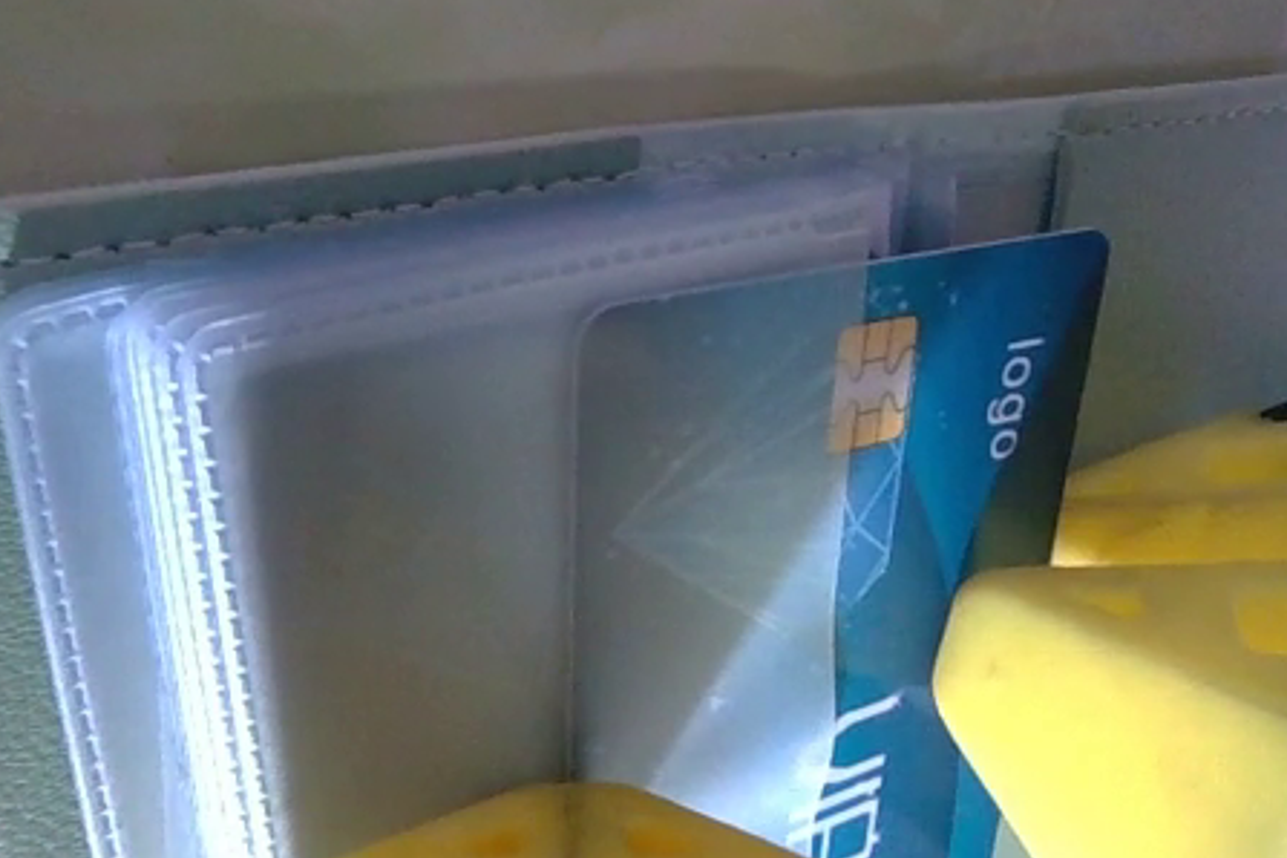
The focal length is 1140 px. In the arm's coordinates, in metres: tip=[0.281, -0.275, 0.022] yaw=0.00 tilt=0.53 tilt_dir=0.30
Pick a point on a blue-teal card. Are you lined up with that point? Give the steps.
Blue-teal card: pixel (963, 450)
Where the gripper would land: (571, 773)
Offset right in the image ≈ 0.037 m
Offset up in the image ≈ 0.023 m
Image right, in the arm's axes = (cos(yaw), sin(yaw)) = (cos(0.00), sin(0.00)) = (1.000, 0.000)
Image up, in the arm's axes = (-sin(yaw), cos(yaw)) = (0.000, 1.000)
Move = offset right · image right + offset up · image up = 0.037 · (1.000, 0.000) + 0.023 · (0.000, 1.000) = (0.037, 0.023) m
New position = tip + move = (0.281, -0.275) + (0.037, 0.023) = (0.318, -0.252) m
Length of the move = √(0.037² + 0.023²) = 0.044 m
Lined up (within 0.02 m)? 0.044 ≥ 0.02, so no
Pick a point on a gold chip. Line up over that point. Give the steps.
Gold chip: pixel (870, 393)
Where the gripper would land: (571, 773)
Offset right in the image ≈ 0.026 m
Offset up in the image ≈ 0.030 m
Image right, in the arm's axes = (cos(yaw), sin(yaw)) = (cos(0.00), sin(0.00)) = (1.000, 0.000)
Image up, in the arm's axes = (-sin(yaw), cos(yaw)) = (0.000, 1.000)
Move = offset right · image right + offset up · image up = 0.026 · (1.000, 0.000) + 0.030 · (0.000, 1.000) = (0.026, 0.030) m
New position = tip + move = (0.281, -0.275) + (0.026, 0.030) = (0.307, -0.245) m
Length of the move = √(0.026² + 0.030²) = 0.040 m
Lined up before moving (within 0.02 m)? 0.040 ≥ 0.02, so no
